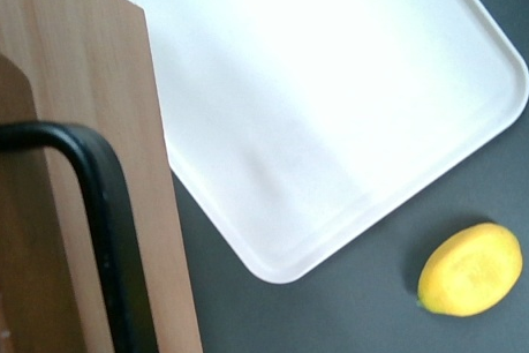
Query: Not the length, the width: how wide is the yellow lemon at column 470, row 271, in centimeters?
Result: 8.5 cm
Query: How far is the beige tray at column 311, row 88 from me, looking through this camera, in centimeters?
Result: 35.9 cm
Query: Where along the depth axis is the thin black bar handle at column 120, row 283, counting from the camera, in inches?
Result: 4.6 in
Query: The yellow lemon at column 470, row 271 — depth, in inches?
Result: 13.0 in
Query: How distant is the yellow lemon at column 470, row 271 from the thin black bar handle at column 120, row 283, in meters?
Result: 0.274 m
